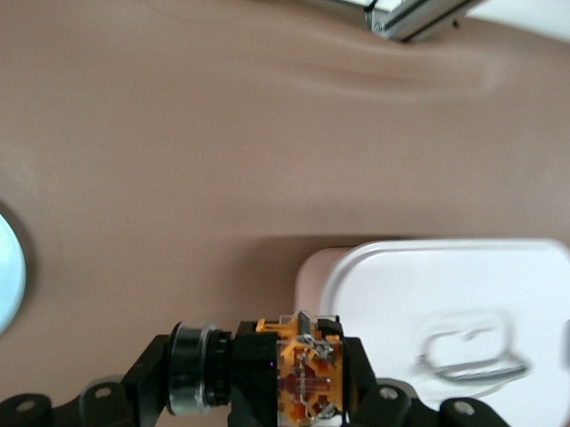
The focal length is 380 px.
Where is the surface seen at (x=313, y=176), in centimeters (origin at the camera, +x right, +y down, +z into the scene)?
(3.7, -4.8, 49.9)

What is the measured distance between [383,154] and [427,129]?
0.266 ft

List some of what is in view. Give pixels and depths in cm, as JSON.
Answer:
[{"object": "orange switch", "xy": [302, 379], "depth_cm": 13.2}]

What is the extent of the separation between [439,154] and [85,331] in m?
0.52

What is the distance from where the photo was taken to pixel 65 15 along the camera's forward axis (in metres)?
0.41

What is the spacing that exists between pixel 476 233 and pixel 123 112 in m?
0.52

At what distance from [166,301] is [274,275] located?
13.5 centimetres

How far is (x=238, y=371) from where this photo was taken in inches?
5.20

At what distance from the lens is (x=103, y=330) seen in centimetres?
42.9

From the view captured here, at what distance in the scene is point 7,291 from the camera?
38.9 cm

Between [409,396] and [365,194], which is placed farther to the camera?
[365,194]

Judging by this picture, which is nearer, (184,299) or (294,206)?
(184,299)

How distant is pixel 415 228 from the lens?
21.61 inches

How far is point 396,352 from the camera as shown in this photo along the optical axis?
1.212 feet

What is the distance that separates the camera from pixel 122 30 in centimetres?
42.2

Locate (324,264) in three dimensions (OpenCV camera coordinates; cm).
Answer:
(4.3, 5.6, 42.1)

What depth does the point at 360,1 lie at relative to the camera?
510mm
